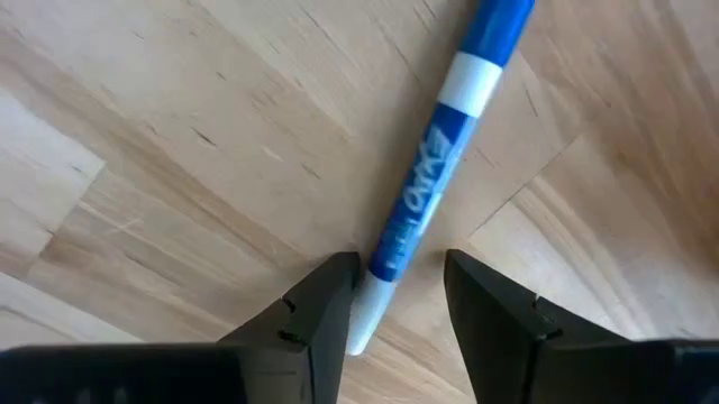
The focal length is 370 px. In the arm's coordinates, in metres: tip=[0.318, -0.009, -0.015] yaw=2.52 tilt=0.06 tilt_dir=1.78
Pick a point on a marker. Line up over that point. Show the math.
Marker: pixel (433, 191)
Where the gripper would land: (401, 264)
Offset right in the picture ≈ 0.005 m
Offset up in the picture ≈ 0.027 m
Picture right, in the arm's axes = (cos(yaw), sin(yaw)) = (cos(2.52), sin(2.52)) = (-0.813, 0.582)
Picture up, in the arm's axes = (-sin(yaw), cos(yaw)) = (-0.582, -0.813)
Move = offset right × picture right + offset up × picture up = 0.005 × (-0.813, 0.582) + 0.027 × (-0.582, -0.813) = (-0.020, -0.019) m
New position = tip + move = (0.318, -0.009) + (-0.020, -0.019) = (0.298, -0.028) m
Length of the move = √((-0.020)² + (-0.019)²) = 0.028 m
Lined up before moving (within 0.02 m)? 0.028 ≥ 0.02, so no
